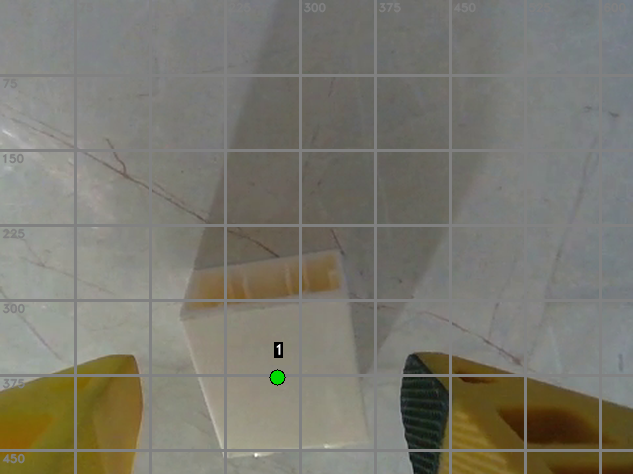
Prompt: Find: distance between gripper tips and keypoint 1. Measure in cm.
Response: 0.8 centimeters

